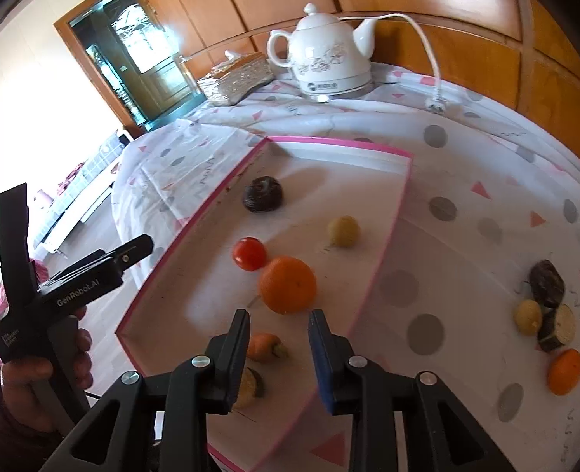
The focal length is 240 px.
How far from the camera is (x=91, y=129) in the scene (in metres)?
1.62

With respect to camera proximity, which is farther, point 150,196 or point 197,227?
point 150,196

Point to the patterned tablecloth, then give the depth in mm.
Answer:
(459, 222), 178 mm

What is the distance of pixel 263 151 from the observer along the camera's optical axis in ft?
0.95

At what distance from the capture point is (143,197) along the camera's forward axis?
373 millimetres

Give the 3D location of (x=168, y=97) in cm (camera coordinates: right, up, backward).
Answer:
(-199.8, 238.9, -316.9)

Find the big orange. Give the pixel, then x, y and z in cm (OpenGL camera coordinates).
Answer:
(288, 285), at (-0.1, -3.2, -15.2)

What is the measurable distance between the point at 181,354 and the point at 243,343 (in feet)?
0.42

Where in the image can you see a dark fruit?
(547, 283)

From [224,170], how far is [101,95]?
7.951ft

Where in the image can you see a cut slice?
(560, 327)

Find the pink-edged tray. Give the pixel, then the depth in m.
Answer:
(214, 199), 0.249 m

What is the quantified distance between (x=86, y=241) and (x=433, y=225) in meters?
2.33

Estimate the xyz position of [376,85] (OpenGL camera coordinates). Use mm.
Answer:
(168, 290, -373)

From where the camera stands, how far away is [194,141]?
44.8cm

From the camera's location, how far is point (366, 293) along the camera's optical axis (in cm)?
16.5

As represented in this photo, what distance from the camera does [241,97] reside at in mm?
519

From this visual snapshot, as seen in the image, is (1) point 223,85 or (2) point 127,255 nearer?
(2) point 127,255

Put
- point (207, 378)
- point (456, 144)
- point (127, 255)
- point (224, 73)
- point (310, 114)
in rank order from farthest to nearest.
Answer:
1. point (224, 73)
2. point (310, 114)
3. point (456, 144)
4. point (127, 255)
5. point (207, 378)

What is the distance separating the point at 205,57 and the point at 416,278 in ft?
3.96

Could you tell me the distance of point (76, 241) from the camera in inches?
64.43

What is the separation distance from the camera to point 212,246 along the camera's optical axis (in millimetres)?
238

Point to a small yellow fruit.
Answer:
(528, 317)
